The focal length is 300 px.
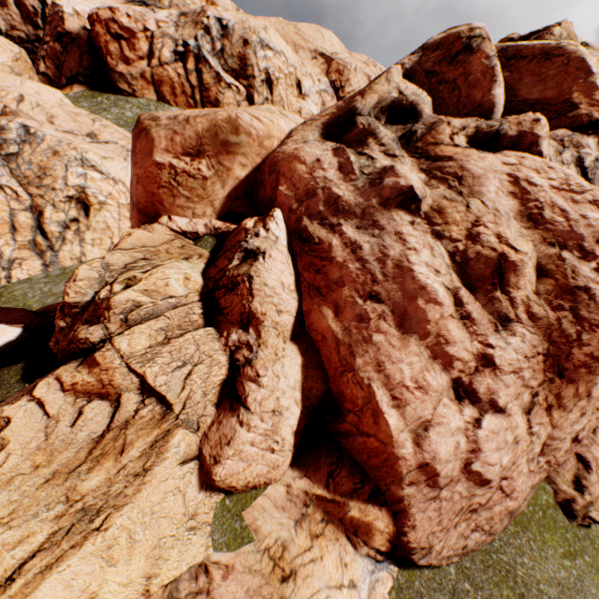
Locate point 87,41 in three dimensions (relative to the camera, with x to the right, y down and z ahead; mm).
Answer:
(-34882, -42428, 49281)

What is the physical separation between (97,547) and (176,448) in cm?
151

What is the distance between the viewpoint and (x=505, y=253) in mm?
5293

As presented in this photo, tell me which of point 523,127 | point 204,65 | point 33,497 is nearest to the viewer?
point 33,497

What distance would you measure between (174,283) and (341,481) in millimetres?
4896

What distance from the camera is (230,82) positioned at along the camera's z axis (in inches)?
1978

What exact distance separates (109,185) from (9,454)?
1907 centimetres

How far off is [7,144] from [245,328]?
21.3 meters

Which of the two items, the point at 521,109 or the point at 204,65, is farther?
the point at 204,65

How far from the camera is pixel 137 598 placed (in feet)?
14.3

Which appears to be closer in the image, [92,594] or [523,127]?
[92,594]

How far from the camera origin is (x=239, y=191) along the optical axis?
758 cm

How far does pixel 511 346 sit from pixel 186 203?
745cm

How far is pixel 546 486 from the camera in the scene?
6086 mm

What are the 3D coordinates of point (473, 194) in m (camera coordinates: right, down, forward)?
(3.51, -2.13, 6.05)

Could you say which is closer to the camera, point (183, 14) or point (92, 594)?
point (92, 594)

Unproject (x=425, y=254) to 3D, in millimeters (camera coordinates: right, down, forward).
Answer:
(2331, -841, 5547)

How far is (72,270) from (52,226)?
8.81 ft

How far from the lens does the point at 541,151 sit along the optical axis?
680 cm

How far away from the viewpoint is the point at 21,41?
184ft

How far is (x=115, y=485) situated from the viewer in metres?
4.73

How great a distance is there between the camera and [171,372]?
5594 mm

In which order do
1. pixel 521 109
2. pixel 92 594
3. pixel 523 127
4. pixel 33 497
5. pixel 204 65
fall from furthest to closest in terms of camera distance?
pixel 204 65 > pixel 521 109 > pixel 523 127 > pixel 33 497 > pixel 92 594
